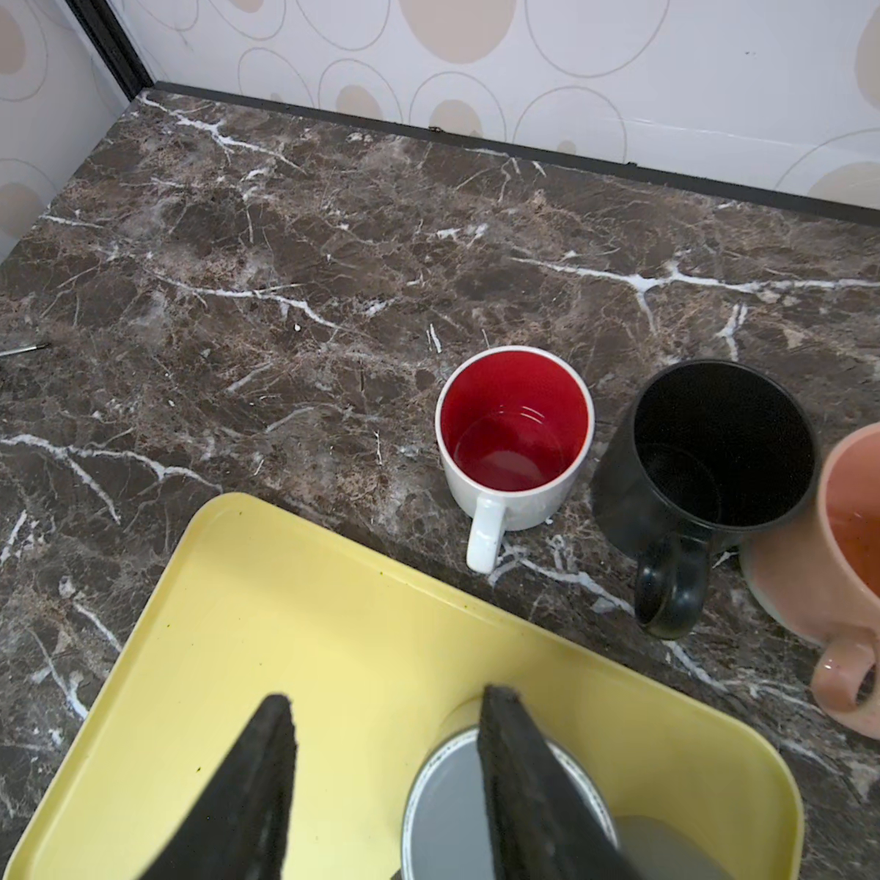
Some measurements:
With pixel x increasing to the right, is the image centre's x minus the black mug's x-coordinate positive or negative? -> Negative.
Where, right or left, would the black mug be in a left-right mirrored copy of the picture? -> Left.
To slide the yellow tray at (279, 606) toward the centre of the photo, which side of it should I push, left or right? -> Left.
